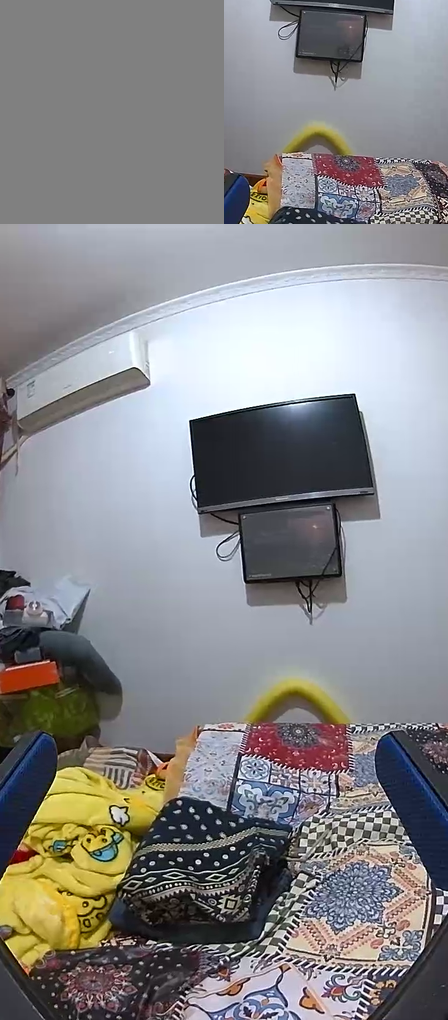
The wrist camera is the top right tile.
Give me the range from the camera to pixel (313, 34). Use feet. The depth is 4.7 feet.
Give me the range from the camera to pixel (396, 42). Use feet. The depth is 5.1 feet.
Give me the range from the camera to pixel (227, 125). Use feet. The depth is 5.2 feet.
Give me the range from the camera to pixel (351, 130). Use feet. The depth is 5.4 feet.
Give me the range from the camera to pixel (289, 199). Use feet. The depth is 2.1 feet.
